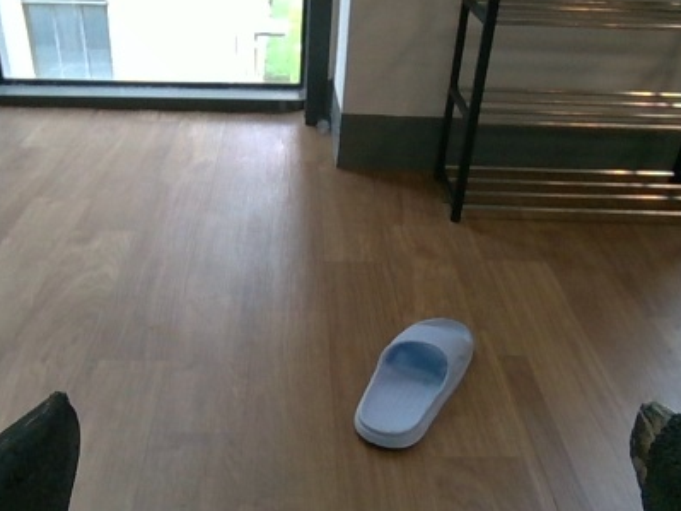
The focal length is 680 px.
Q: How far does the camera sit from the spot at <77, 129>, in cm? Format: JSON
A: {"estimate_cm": 155.8}
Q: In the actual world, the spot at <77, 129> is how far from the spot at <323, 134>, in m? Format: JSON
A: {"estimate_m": 0.575}
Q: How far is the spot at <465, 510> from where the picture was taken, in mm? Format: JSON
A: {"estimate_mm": 696}
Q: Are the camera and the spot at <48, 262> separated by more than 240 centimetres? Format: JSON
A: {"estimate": false}
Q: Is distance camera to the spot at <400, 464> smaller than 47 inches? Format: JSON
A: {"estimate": true}
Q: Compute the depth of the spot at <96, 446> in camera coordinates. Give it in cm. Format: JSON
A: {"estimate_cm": 72.7}
